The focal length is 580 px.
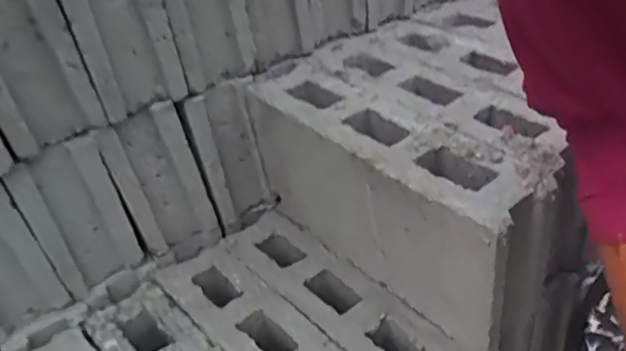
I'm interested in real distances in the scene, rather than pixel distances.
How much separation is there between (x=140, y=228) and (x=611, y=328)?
575mm

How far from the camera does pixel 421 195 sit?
542 mm

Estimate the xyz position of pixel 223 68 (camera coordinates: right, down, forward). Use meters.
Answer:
(-0.107, -0.133, 0.748)

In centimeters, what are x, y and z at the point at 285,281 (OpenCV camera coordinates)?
(-3.3, 13.4, 74.1)

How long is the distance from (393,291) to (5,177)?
431 mm

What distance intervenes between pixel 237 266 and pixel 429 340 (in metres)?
0.274

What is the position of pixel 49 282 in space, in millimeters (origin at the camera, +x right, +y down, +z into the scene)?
(-305, 128, 733)

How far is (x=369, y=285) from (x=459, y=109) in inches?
9.54

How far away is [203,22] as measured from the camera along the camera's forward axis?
2.281 ft

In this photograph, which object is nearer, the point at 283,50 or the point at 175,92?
the point at 175,92

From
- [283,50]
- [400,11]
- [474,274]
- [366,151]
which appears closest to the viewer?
[474,274]

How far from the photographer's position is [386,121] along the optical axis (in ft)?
2.141

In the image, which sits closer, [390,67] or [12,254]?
[12,254]

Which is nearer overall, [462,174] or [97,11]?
[462,174]

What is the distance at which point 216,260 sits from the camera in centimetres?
79.6

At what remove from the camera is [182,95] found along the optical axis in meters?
0.723

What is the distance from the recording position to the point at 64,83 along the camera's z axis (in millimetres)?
642

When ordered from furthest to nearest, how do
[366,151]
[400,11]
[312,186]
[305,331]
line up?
1. [400,11]
2. [312,186]
3. [305,331]
4. [366,151]

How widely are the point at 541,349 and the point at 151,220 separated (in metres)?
0.538

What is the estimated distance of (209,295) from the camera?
2.429ft

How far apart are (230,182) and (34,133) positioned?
26.3 cm

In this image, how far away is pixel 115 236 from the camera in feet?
2.505

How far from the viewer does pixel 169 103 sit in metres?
0.718
